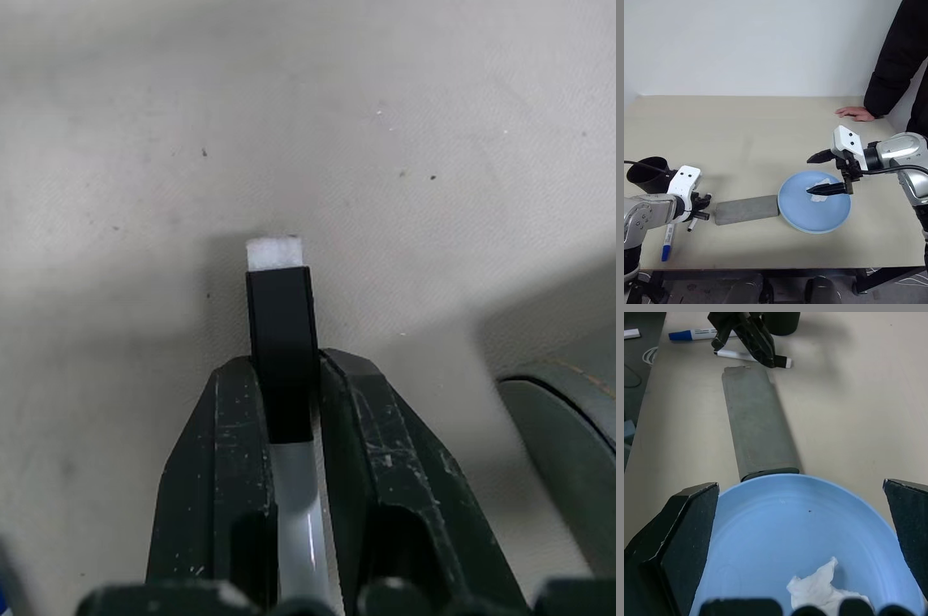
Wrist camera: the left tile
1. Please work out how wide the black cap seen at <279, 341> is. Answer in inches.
0.5 inches
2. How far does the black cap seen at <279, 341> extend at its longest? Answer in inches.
1.3 inches
